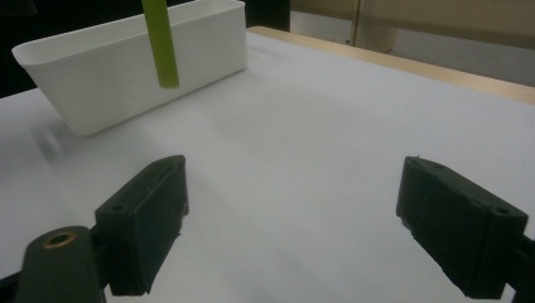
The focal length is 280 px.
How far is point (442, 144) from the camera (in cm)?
27.4
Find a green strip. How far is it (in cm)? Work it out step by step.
Pixel: (159, 43)
Endpoints: (151, 45), (172, 41)
Span in pixels = √((172 - 151)² + (45 - 41)²) = 21 px
True span ≈ 1.4 cm
Distance from the camera = focal length × true span / span in pixels = 280 × 1.4 / 21 = 18.7 cm
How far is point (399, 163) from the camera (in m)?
0.26
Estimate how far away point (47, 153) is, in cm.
31.1
